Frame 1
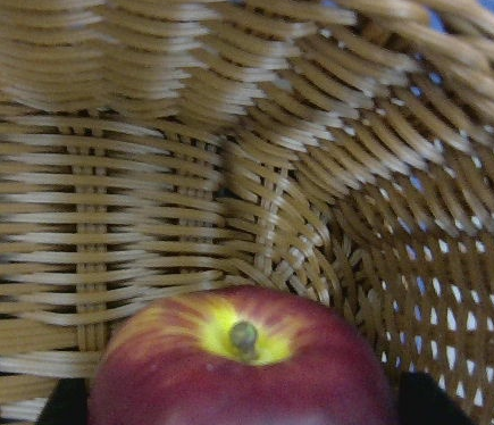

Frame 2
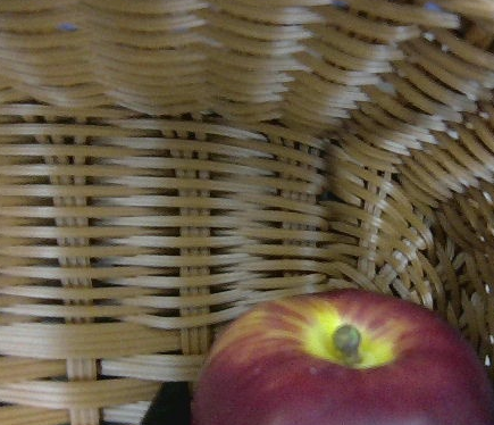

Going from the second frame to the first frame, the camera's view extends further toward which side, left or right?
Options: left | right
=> right
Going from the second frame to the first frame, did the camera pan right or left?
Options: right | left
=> right
